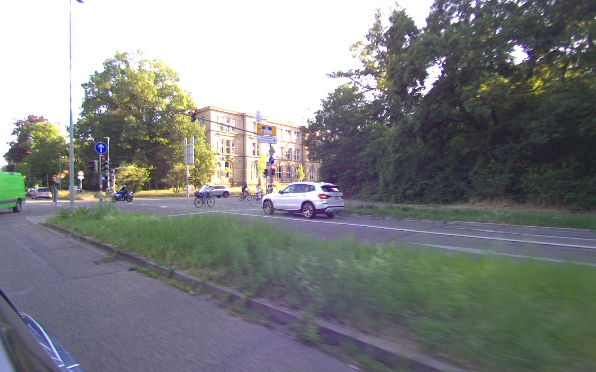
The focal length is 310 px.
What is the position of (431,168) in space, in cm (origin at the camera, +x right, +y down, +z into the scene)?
(1061, -125, 2383)

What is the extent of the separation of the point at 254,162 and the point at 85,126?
30.5 m

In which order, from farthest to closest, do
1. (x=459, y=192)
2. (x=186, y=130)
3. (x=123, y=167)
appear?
1. (x=186, y=130)
2. (x=123, y=167)
3. (x=459, y=192)

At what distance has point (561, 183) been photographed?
1394 cm

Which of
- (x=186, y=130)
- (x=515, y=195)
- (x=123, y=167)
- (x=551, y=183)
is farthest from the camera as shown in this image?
(x=186, y=130)

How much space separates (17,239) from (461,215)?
15.7 metres

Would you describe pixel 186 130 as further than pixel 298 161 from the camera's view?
No

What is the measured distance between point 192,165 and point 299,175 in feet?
96.4

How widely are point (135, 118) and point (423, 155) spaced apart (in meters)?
48.6

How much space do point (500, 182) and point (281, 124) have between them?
60934mm

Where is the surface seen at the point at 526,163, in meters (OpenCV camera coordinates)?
(11.56, -1.02, 15.34)

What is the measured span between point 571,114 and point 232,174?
56.3m

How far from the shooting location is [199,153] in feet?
160

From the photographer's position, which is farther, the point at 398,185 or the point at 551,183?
the point at 398,185

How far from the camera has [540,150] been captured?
620 inches

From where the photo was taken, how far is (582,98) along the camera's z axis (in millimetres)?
12073

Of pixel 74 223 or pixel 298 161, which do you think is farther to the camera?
pixel 298 161

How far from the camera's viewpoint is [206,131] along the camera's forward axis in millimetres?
59900

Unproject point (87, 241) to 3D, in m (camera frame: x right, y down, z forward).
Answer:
(-5.53, 1.47, 8.34)

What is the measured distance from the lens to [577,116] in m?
12.5

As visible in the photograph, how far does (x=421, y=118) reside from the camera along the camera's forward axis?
55.0ft

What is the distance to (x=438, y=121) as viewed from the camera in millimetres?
18394

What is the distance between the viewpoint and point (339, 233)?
380 inches
